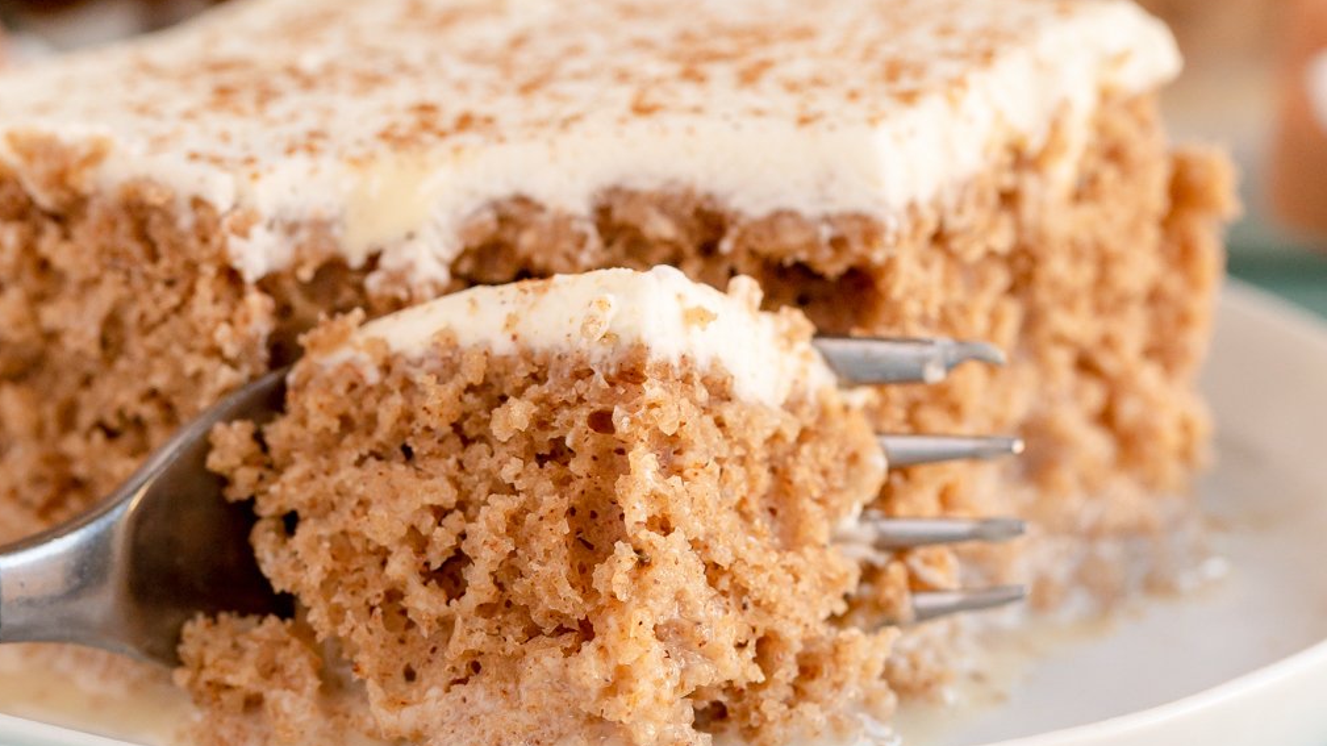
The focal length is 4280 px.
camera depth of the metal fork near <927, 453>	26 cm
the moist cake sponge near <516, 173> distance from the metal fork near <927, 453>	3 cm
